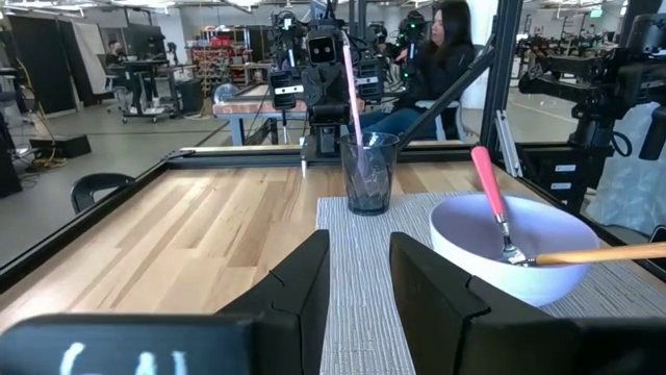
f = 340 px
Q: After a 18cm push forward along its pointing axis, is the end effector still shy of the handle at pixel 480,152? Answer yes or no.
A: yes
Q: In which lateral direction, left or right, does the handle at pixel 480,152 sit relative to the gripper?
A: right
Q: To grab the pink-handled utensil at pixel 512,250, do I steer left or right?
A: right
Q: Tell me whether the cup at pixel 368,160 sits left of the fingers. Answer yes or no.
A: no
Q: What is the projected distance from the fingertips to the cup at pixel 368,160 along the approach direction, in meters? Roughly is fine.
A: around 0.37m
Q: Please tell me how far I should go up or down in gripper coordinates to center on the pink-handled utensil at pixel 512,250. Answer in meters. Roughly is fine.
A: down: 0.12m
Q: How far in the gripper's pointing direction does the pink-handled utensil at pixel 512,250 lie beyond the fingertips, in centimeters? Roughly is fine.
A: around 21cm
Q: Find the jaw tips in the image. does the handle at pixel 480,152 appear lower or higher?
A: higher
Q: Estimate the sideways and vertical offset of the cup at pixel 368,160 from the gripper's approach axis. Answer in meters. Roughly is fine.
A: right: 0.04m / down: 0.07m
